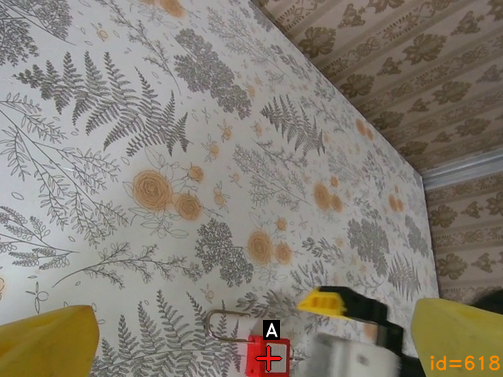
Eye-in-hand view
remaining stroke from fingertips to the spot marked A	15.3 centimetres.
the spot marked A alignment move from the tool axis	1.8 centimetres to the right, then 21.4 centimetres down.
